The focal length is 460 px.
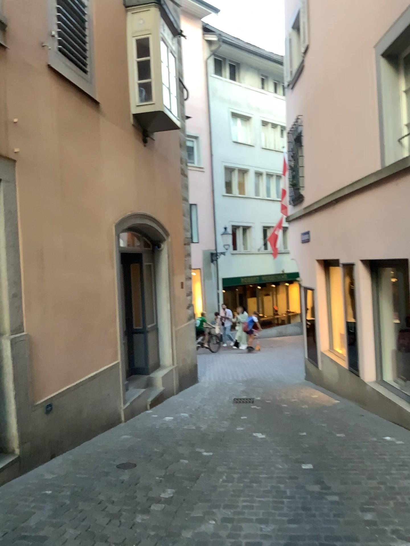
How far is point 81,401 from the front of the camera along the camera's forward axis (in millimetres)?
4973

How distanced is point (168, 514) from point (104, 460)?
135cm

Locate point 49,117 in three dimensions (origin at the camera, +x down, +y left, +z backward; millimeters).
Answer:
(-1548, 1600, -4730)

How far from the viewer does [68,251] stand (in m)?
5.00

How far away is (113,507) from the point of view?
3281 mm

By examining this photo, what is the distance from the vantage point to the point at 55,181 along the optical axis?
189 inches

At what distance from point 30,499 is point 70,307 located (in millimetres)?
2028

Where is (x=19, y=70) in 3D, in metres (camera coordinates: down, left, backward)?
(-1.81, 1.70, -4.22)

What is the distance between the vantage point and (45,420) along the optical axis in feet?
14.4

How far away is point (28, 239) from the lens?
428 cm

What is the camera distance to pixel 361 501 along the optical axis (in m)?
3.29

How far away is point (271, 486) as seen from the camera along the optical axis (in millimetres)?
3652

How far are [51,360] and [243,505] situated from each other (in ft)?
7.71

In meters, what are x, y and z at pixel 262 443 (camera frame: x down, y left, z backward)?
(1.87, -0.62, -4.84)

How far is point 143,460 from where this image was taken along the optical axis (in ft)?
14.2

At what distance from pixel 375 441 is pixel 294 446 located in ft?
2.86
